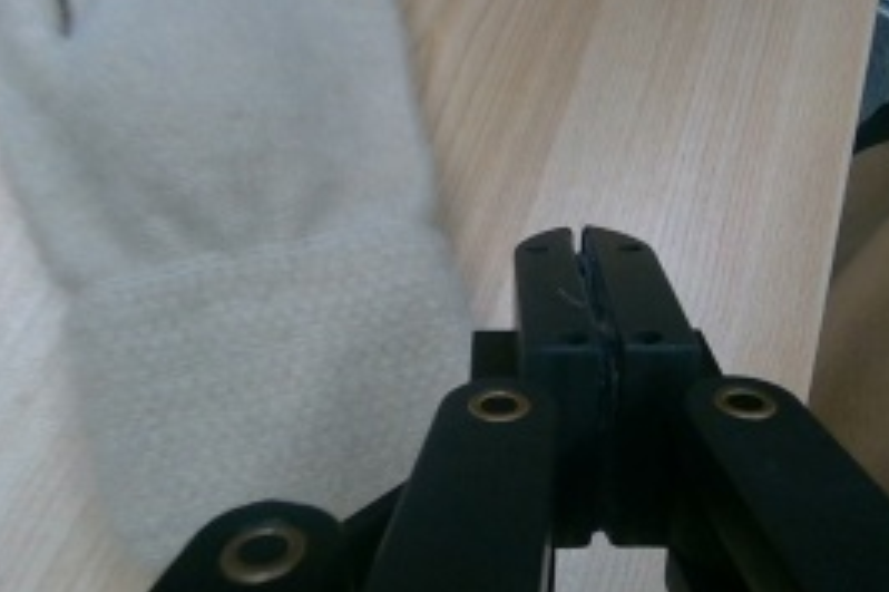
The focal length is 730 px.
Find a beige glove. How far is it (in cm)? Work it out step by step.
Location: (192, 45)
Edges: (36, 236), (427, 145)
Apparent size = sqrt((427 - 36)^2 + (236 - 145)^2) = 401 px
Actual size: about 8.1 cm
Depth = focal length * actual size / apparent size = 730 * 8.1 / 401 = 14.7 cm
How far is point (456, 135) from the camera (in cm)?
17.7
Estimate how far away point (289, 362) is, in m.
0.140
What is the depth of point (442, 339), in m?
0.153
